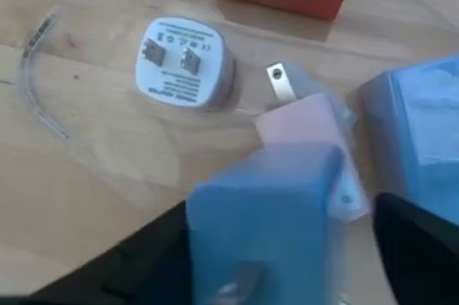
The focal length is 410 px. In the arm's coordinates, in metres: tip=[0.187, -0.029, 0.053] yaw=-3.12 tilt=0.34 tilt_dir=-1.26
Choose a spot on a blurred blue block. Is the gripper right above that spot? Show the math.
Blurred blue block: at (265, 238)
Spot straight below the gripper: (296, 211)
Gap right in the picture ≈ -0.006 m
Gap up in the picture ≈ 0.001 m
Picture right, in the arm's axes = (cos(yaw), sin(yaw)) = (cos(-3.12), sin(-3.12)) = (-1.000, -0.022)
Picture up, in the arm's axes = (-sin(yaw), cos(yaw)) = (0.022, -1.000)
Move = gap right * picture right + gap up * picture up = -0.006 * (-1.000, -0.022) + 0.001 * (0.022, -1.000) = (0.006, -0.001) m
Target = tip + move = (0.187, -0.029) + (0.006, -0.001) = (0.193, -0.030) m
Length of the move = sqrt(0.006^2 + (-0.001)^2) = 0.006 m
Lined up (within 0.02 m)? 0.006 < 0.02, so yes
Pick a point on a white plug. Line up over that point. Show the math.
White plug: at (181, 64)
Spot straight below the gripper: (296, 211)
Gap right in the picture ≈ -0.039 m
Gap up in the picture ≈ 0.044 m
Picture right, in the arm's axes = (cos(yaw), sin(yaw)) = (cos(-3.12), sin(-3.12)) = (-1.000, -0.022)
Picture up, in the arm's axes = (-sin(yaw), cos(yaw)) = (0.022, -1.000)
Move = gap right * picture right + gap up * picture up = -0.039 * (-1.000, -0.022) + 0.044 * (0.022, -1.000) = (0.040, -0.043) m
Target = tip + move = (0.187, -0.029) + (0.040, -0.043) = (0.227, -0.072) m
Length of the move = sqrt(0.040^2 + (-0.043)^2) = 0.059 m
Already lined up (within 0.02 m)? 0.059 >= 0.02, so no
